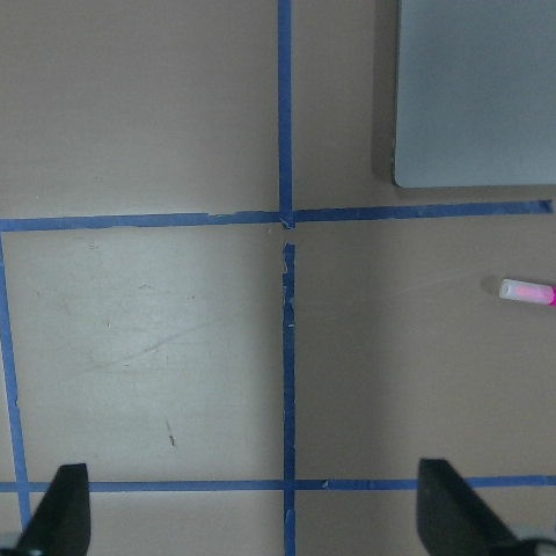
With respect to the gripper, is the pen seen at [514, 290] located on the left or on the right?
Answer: The answer is right.
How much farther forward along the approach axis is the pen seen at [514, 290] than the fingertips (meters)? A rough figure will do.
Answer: Estimated 0.27 meters.
